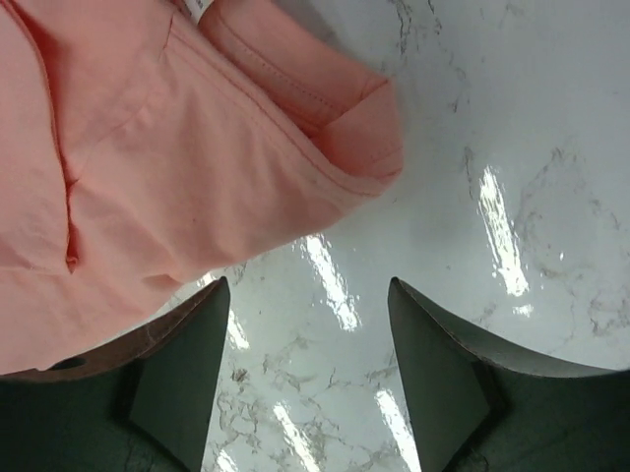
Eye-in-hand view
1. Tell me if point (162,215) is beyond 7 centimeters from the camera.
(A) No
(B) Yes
B
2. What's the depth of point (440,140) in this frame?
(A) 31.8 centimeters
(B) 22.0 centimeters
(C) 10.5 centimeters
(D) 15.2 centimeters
D
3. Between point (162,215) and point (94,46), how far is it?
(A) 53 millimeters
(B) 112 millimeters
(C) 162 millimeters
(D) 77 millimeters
D
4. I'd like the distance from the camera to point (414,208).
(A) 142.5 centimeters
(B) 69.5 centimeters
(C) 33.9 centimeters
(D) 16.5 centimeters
D
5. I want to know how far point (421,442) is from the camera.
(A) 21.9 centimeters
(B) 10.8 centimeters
B
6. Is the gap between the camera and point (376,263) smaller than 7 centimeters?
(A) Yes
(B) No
B
